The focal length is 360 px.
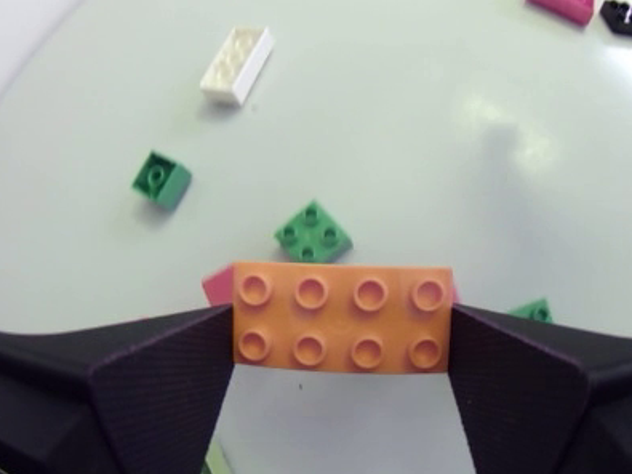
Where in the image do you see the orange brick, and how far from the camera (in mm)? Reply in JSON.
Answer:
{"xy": [341, 319], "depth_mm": 108}

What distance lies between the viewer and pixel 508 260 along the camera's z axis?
191 mm

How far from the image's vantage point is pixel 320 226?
198mm

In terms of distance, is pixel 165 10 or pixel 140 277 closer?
pixel 140 277

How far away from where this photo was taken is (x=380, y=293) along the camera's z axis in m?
0.11

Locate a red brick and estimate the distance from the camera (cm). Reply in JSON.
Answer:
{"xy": [218, 285], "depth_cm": 15.6}

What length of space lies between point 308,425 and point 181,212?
0.531 ft

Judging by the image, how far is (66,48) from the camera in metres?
0.35

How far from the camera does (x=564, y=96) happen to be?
0.21 m

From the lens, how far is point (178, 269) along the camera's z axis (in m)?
0.23

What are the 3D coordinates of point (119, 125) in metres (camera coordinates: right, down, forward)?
(-0.177, -0.096, 0.280)

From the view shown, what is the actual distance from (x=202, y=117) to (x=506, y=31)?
9.98 inches

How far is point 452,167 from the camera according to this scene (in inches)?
8.34

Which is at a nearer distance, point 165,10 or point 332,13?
point 332,13

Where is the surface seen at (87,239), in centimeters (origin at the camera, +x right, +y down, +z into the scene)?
(-18.8, 0.5, 25.7)

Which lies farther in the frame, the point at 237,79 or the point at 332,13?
the point at 332,13

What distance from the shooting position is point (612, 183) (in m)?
0.18

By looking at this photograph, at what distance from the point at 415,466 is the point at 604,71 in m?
0.32
